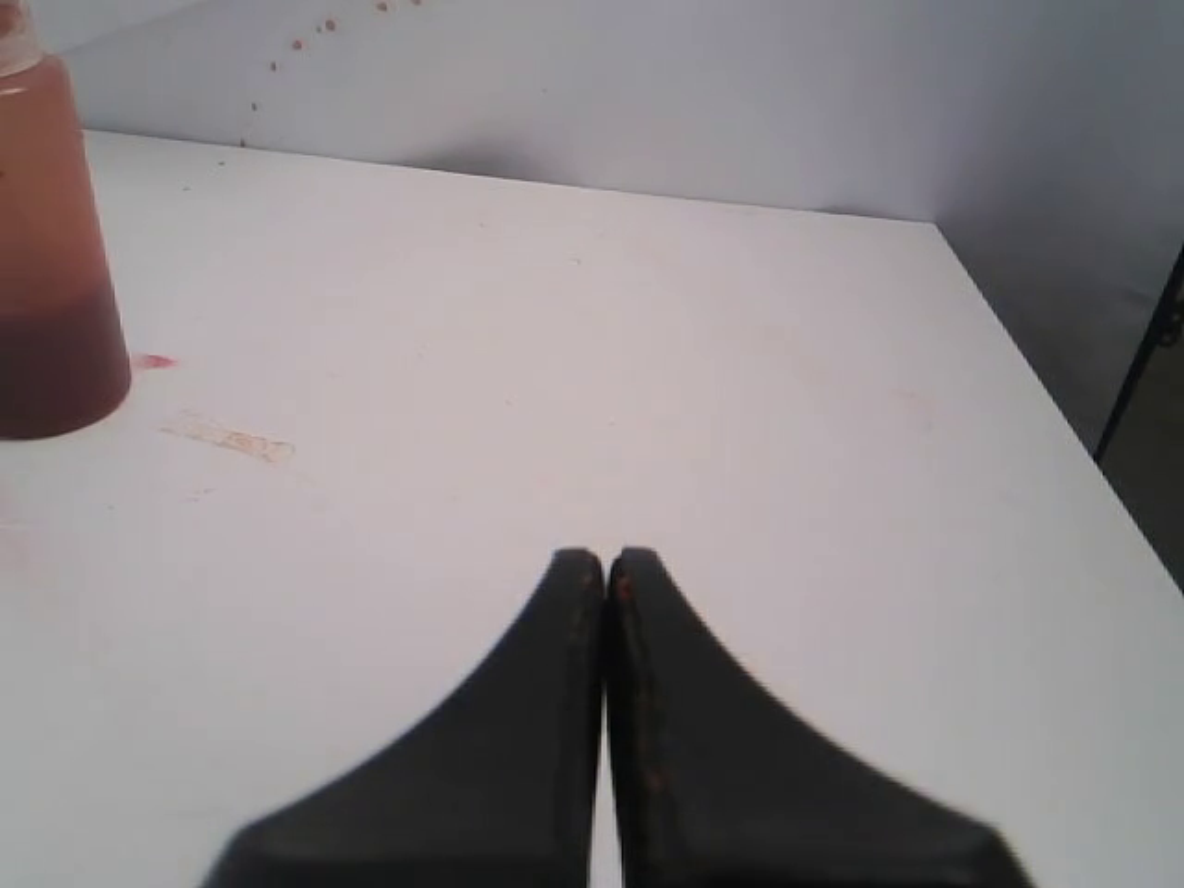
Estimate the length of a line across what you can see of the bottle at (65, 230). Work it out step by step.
Physical size: about 15.4 cm
Endpoints: (65, 69), (65, 433)
Size in the image = 433 - 69 = 364 px
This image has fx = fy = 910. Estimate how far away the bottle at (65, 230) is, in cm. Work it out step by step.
Distance from the camera = focal length * physical size / size in the image = 910 * 15.4 / 364 = 38.5 cm
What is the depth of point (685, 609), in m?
0.10
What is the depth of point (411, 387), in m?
0.46
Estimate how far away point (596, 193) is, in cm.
70.6
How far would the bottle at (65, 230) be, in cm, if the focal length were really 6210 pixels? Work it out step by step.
Distance from the camera = focal length * physical size / size in the image = 6210 * 15.4 / 364 = 262.7 cm
